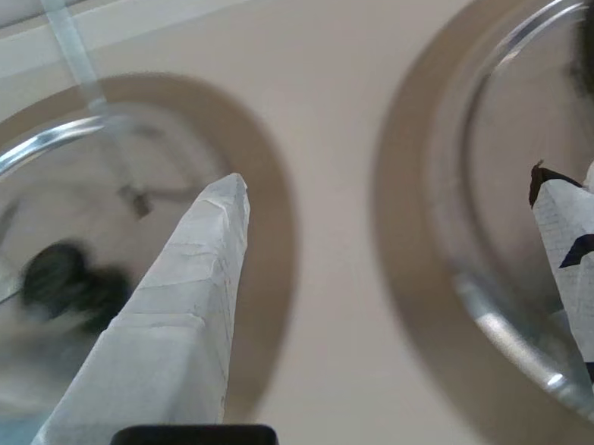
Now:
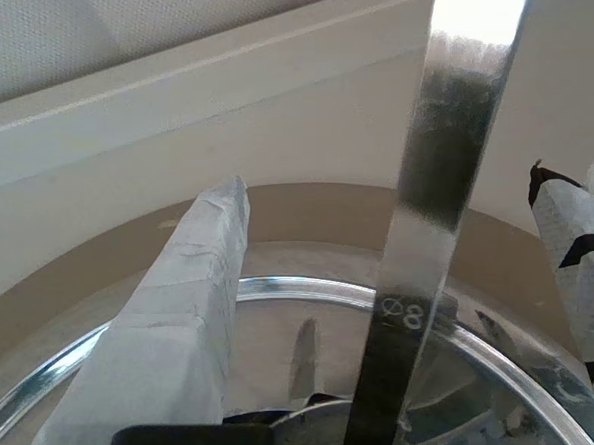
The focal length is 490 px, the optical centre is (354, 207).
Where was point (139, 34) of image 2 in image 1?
out of view
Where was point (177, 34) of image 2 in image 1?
out of view
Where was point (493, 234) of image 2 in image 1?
out of view
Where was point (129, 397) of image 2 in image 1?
on the gripper
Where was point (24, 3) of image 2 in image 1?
out of view
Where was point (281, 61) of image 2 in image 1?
out of view
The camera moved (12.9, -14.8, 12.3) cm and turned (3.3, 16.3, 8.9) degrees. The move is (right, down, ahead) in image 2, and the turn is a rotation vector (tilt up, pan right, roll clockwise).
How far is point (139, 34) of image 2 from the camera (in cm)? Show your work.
Same point in image 1: out of view, so can't triangulate
Depth by eye ≈ 20.4 cm
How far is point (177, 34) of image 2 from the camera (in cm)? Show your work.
Same point in image 1: out of view, so can't triangulate
Depth by eye ≈ 20.9 cm
